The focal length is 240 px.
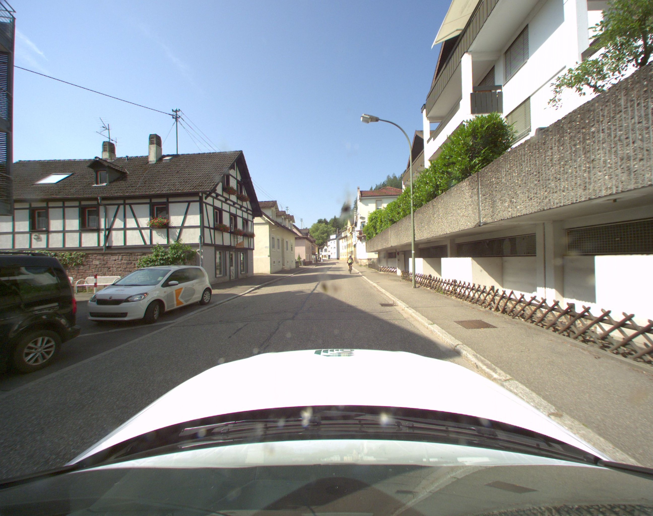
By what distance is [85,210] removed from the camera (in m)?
14.3

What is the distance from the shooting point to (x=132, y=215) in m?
14.1

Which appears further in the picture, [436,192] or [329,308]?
[436,192]

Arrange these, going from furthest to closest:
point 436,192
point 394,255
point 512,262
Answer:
point 394,255
point 436,192
point 512,262

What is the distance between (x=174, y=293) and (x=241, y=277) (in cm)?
1181

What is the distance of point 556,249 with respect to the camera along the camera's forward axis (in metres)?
5.68

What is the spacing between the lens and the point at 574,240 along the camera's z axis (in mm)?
5488

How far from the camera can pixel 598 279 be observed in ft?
12.9

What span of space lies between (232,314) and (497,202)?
24.2 feet

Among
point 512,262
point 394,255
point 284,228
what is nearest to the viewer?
point 512,262

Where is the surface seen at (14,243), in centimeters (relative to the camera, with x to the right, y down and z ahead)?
(-1860, -74, 1434)

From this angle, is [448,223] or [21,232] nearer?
[448,223]

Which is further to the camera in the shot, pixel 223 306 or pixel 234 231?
pixel 234 231

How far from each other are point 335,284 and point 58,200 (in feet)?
53.5

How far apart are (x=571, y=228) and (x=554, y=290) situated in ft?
4.65

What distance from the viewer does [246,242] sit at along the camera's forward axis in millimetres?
19975

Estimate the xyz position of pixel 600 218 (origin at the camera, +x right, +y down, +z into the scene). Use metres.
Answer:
(5.30, -0.74, 4.81)

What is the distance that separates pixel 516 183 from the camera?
465cm

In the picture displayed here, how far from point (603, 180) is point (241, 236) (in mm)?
17990

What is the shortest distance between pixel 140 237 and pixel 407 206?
14.8m

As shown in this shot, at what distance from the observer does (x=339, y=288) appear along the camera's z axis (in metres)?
12.0

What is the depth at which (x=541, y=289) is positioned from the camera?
6.02m

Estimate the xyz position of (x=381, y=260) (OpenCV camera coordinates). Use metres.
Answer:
(6.15, 0.52, 29.82)
